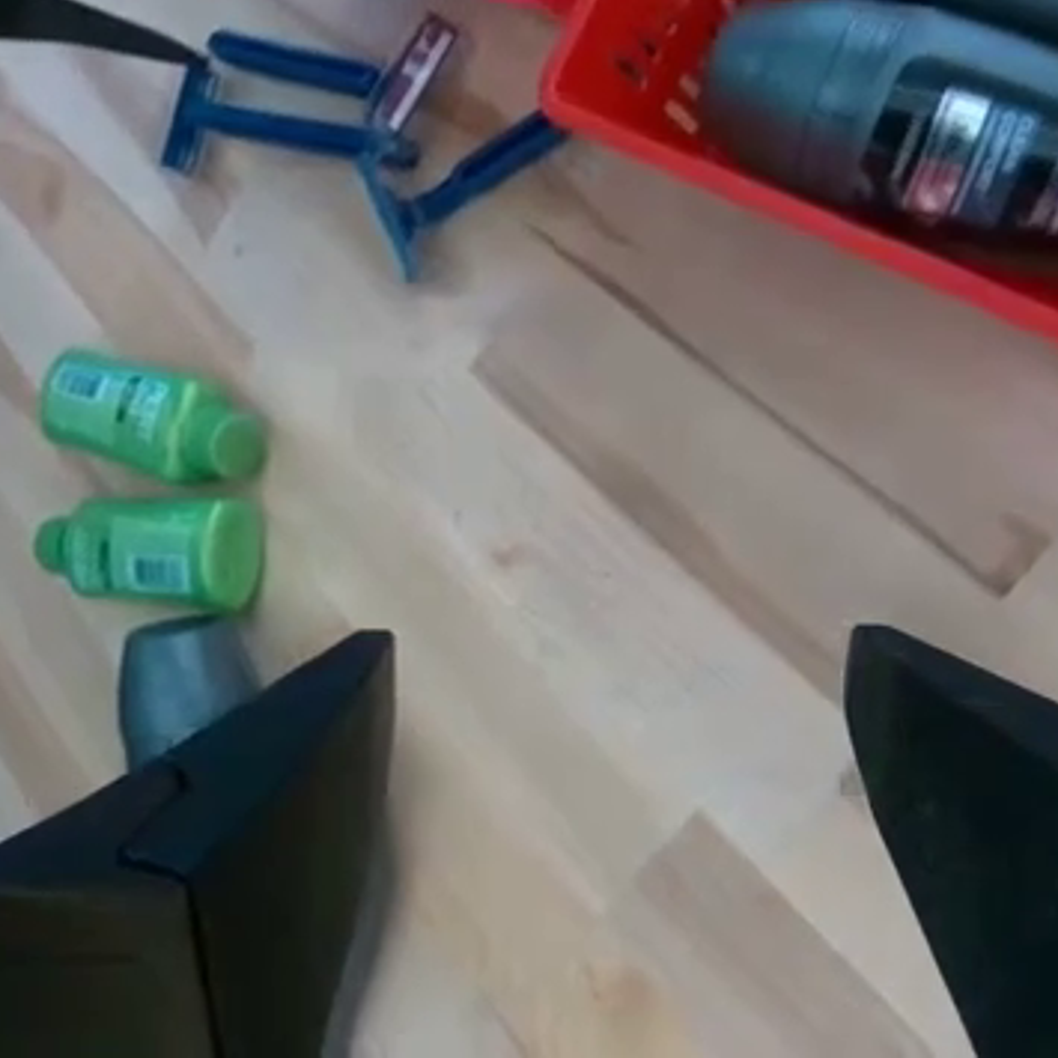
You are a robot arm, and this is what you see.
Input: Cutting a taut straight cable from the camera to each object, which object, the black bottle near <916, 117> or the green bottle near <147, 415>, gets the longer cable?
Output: the green bottle
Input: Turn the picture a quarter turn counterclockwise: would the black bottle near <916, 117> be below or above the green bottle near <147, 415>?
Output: above
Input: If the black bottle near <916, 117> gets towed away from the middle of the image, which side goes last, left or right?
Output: left
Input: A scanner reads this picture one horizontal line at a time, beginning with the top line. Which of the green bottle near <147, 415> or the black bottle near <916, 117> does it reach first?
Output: the black bottle
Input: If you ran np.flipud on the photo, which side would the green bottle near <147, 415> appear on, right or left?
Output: left
